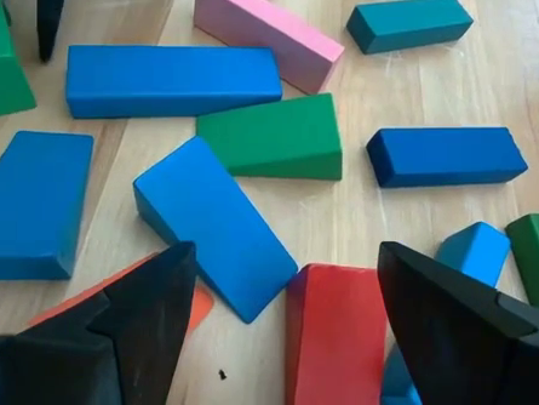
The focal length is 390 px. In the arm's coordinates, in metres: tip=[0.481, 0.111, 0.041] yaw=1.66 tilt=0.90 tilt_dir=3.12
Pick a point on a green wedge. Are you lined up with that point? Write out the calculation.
Green wedge: at (273, 138)
Going straight down, the gripper lands at: (266, 291)
Offset right in the image ≈ 0.001 m
Offset up in the image ≈ 0.060 m
Image right, in the arm's axes = (cos(yaw), sin(yaw)) = (cos(1.66), sin(1.66)) = (-0.089, 0.996)
Image up, in the arm's axes = (-sin(yaw), cos(yaw)) = (-0.996, -0.089)
Move = offset right × image right + offset up × image up = 0.001 × (-0.089, 0.996) + 0.060 × (-0.996, -0.089) = (-0.060, -0.004) m
New position = tip + move = (0.481, 0.111) + (-0.060, -0.004) = (0.421, 0.107) m
Length of the move = √((-0.060)² + (-0.004)²) = 0.060 m
Lined up (within 0.02 m)? 0.060 ≥ 0.02, so no
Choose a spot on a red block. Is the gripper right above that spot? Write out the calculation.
Red block: at (332, 331)
Going straight down, the gripper lands at: (266, 291)
Offset right in the image ≈ 0.019 m
Offset up in the image ≈ -0.016 m
Image right, in the arm's axes = (cos(yaw), sin(yaw)) = (cos(1.66), sin(1.66)) = (-0.089, 0.996)
Image up, in the arm's axes = (-sin(yaw), cos(yaw)) = (-0.996, -0.089)
Move = offset right × image right + offset up × image up = 0.019 × (-0.089, 0.996) + (-0.016) × (-0.996, -0.089) = (0.014, 0.020) m
New position = tip + move = (0.481, 0.111) + (0.014, 0.020) = (0.495, 0.131) m
Length of the move = √(0.014² + 0.020²) = 0.024 m
Lined up (within 0.02 m)? 0.024 ≥ 0.02, so no
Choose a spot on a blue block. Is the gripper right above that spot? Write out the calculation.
Blue block: at (212, 226)
Going straight down, the gripper lands at: (266, 291)
Offset right in the image ≈ -0.021 m
Offset up in the image ≈ 0.019 m
Image right, in the arm's axes = (cos(yaw), sin(yaw)) = (cos(1.66), sin(1.66)) = (-0.089, 0.996)
Image up, in the arm's axes = (-sin(yaw), cos(yaw)) = (-0.996, -0.089)
Move = offset right × image right + offset up × image up = -0.021 × (-0.089, 0.996) + 0.019 × (-0.996, -0.089) = (-0.017, -0.023) m
New position = tip + move = (0.481, 0.111) + (-0.017, -0.023) = (0.464, 0.088) m
Length of the move = √((-0.017)² + (-0.023)²) = 0.029 m
Lined up (within 0.02 m)? 0.029 ≥ 0.02, so no
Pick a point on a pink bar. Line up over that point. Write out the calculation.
Pink bar: at (268, 32)
Going straight down, the gripper lands at: (266, 291)
Offset right in the image ≈ -0.001 m
Offset up in the image ≈ 0.114 m
Image right, in the arm's axes = (cos(yaw), sin(yaw)) = (cos(1.66), sin(1.66)) = (-0.089, 0.996)
Image up, in the arm's axes = (-sin(yaw), cos(yaw)) = (-0.996, -0.089)
Move = offset right × image right + offset up × image up = -0.001 × (-0.089, 0.996) + 0.114 × (-0.996, -0.089) = (-0.113, -0.011) m
New position = tip + move = (0.481, 0.111) + (-0.113, -0.011) = (0.368, 0.100) m
Length of the move = √((-0.113)² + (-0.011)²) = 0.114 m
Lined up already (within 0.02 m)? 0.114 ≥ 0.02, so no
